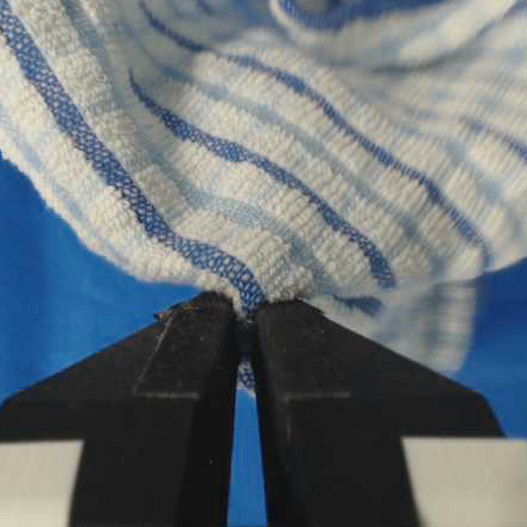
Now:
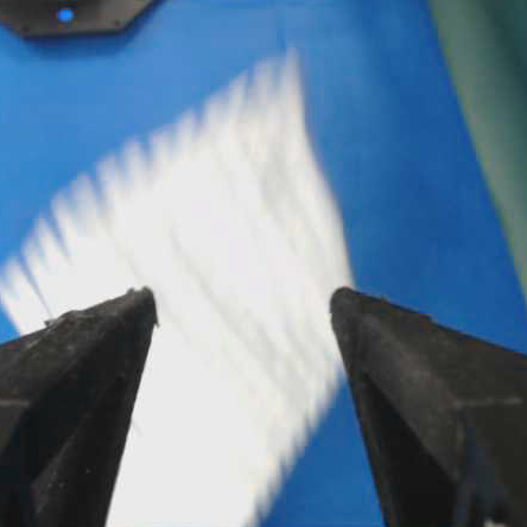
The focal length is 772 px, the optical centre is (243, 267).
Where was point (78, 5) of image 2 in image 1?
out of view
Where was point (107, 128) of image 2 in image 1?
out of view
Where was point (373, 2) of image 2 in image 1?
out of view
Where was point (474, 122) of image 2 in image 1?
out of view
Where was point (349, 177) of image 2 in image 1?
out of view
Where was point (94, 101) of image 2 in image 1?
out of view
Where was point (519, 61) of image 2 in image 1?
out of view
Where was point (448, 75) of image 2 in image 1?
out of view
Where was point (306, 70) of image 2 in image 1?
out of view
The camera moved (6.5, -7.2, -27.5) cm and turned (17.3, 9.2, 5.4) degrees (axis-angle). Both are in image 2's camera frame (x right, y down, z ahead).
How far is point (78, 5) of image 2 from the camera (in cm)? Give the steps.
Same point in image 1: out of view, so can't triangulate
Estimated depth ~ 62.9 cm
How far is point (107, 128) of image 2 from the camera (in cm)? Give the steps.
Same point in image 1: out of view, so can't triangulate
Estimated depth ~ 60.2 cm
